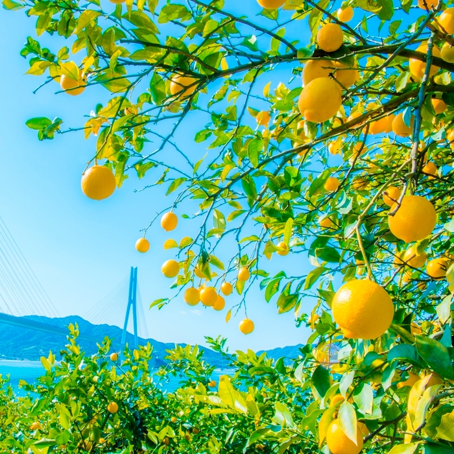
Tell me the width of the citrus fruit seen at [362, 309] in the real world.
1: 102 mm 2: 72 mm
2: 72 mm
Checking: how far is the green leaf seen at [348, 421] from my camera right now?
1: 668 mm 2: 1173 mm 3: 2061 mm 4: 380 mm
1: 668 mm
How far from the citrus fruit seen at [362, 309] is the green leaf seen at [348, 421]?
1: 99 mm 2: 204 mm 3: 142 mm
3: 142 mm
